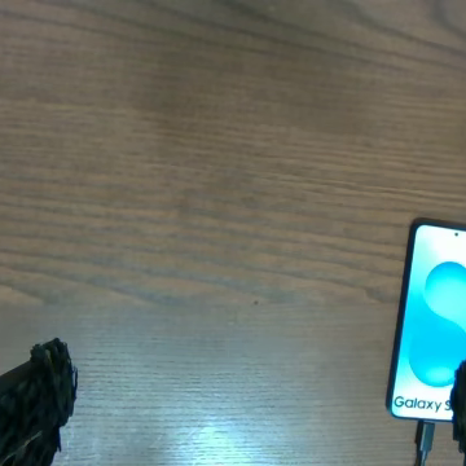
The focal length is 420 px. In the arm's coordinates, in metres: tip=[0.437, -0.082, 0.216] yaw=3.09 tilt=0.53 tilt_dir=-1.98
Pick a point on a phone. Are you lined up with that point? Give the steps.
Phone: pixel (451, 247)
Spot straight below the gripper: (201, 288)
Gap right in the image ≈ 0.200 m
Gap up in the image ≈ 0.033 m
Image right, in the arm's axes = (cos(yaw), sin(yaw)) = (cos(3.09), sin(3.09)) = (-0.999, 0.052)
Image up, in the arm's axes = (-sin(yaw), cos(yaw)) = (-0.052, -0.999)
Move = gap right × image right + gap up × image up = 0.200 × (-0.999, 0.052) + 0.033 × (-0.052, -0.999) = (-0.202, -0.023) m
New position = tip + move = (0.437, -0.082) + (-0.202, -0.023) = (0.235, -0.105) m
Distance to move = √((-0.202)² + (-0.023)²) = 0.203 m
Lined up (within 0.02 m)? 0.203 ≥ 0.02, so no
